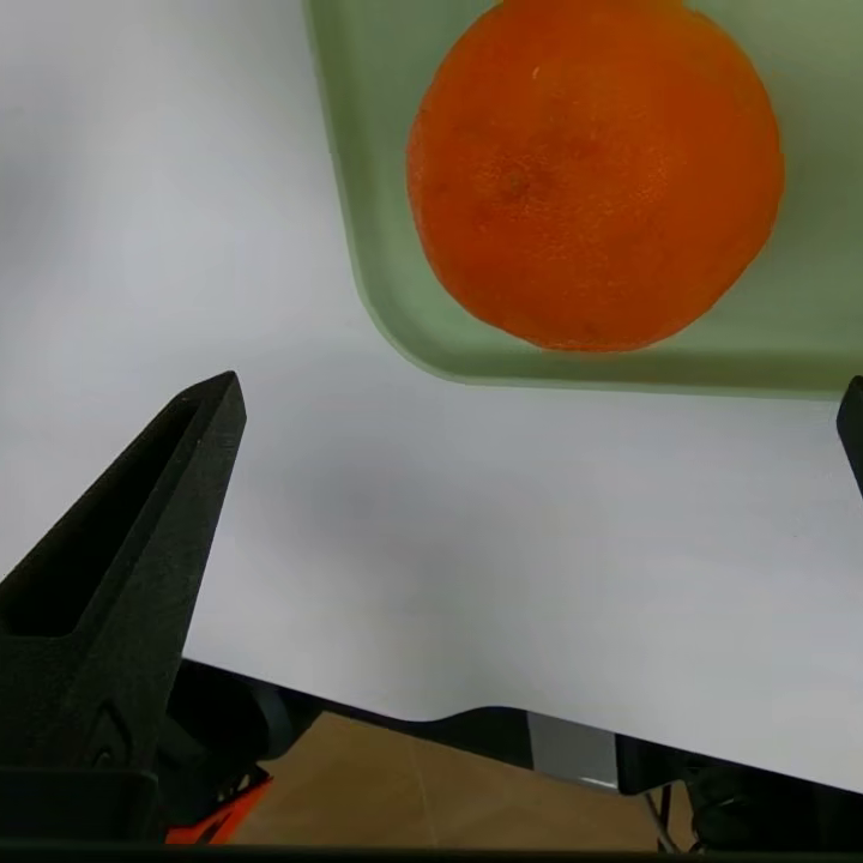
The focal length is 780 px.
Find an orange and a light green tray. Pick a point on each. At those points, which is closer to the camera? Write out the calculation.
Orange: at (595, 163), depth ≈ 12.8 cm
Light green tray: at (856, 301), depth ≈ 18.5 cm
Comparison: 12.8 < 18.5
Closer to the camera: orange
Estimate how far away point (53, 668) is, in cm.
6.9
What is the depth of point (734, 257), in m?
0.143
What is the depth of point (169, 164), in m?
0.265
